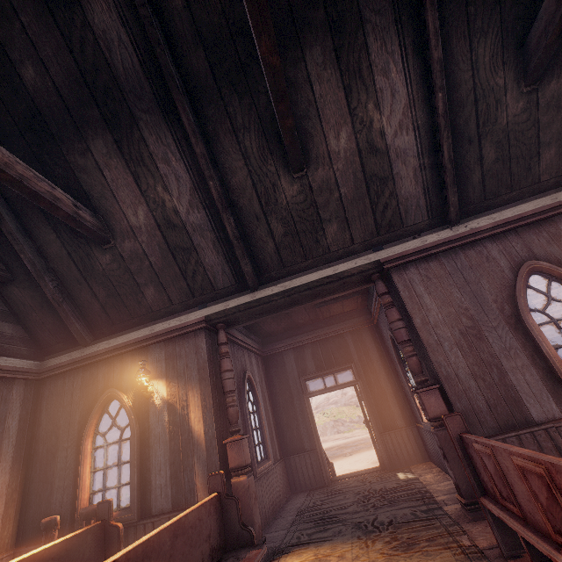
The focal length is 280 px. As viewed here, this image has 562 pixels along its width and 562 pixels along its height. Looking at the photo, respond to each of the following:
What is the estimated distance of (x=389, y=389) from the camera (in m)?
8.05

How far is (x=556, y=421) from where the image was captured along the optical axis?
3.86m

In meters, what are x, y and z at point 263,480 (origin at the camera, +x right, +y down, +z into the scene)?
(-0.37, 4.36, 6.14)

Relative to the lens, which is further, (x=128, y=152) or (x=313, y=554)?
(x=128, y=152)

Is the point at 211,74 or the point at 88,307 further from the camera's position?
the point at 88,307

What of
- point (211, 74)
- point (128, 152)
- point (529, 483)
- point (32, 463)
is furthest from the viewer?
point (32, 463)

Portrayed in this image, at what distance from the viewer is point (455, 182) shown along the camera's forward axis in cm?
496

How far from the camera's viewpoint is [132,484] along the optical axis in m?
4.83

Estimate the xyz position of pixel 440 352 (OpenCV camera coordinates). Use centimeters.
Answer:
(258, 116, 454)

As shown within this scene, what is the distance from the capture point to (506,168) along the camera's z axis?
5090 millimetres

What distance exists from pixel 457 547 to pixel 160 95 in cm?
746

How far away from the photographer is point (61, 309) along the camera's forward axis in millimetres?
5848

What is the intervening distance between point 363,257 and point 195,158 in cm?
361

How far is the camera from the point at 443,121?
182 inches

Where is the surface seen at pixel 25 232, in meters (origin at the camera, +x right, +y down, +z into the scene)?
(-5.01, -0.96, 5.52)

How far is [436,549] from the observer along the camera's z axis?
10.6ft

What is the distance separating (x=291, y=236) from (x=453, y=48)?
394 cm

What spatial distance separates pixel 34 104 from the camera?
4.76m

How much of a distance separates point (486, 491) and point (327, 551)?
2291mm

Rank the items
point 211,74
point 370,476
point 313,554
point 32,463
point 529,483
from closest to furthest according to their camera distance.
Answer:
1. point 529,483
2. point 313,554
3. point 211,74
4. point 32,463
5. point 370,476

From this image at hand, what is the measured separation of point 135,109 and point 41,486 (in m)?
7.09

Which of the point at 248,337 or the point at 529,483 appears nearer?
the point at 529,483

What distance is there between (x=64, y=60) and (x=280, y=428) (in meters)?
9.46
